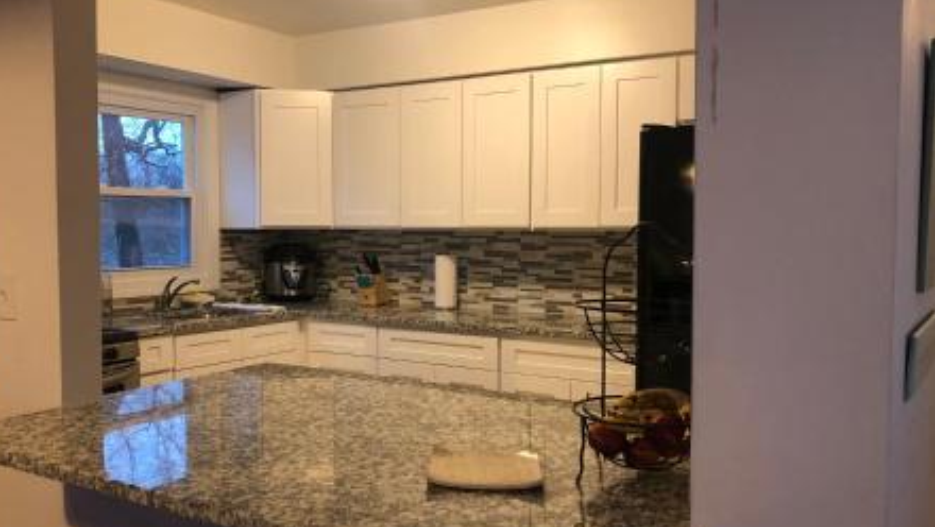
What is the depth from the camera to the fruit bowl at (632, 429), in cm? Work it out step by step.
Edge pixels: (575, 412), (691, 412)
Actual size parallel to the image plane ≈ 19.1 cm
Size in pixels = 691 - 575 = 116 px
Focal length ≈ 840 px
Depth = focal length × actual size / size in pixels = 840 × 19.1 / 116 = 138.3 cm
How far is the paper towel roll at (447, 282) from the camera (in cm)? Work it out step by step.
Edge pixels: (446, 254), (446, 310)
Actual size parallel to the image plane ≈ 29.9 cm
Size in pixels = 310 - 254 = 56 px
Depth = focal length × actual size / size in pixels = 840 × 29.9 / 56 = 448.5 cm
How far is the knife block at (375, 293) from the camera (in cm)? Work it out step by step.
Edge pixels: (374, 274), (374, 308)
Actual size parallel to the image plane ≈ 18.6 cm
Size in pixels = 308 - 274 = 34 px
Depth = focal length × actual size / size in pixels = 840 × 18.6 / 34 = 459.5 cm
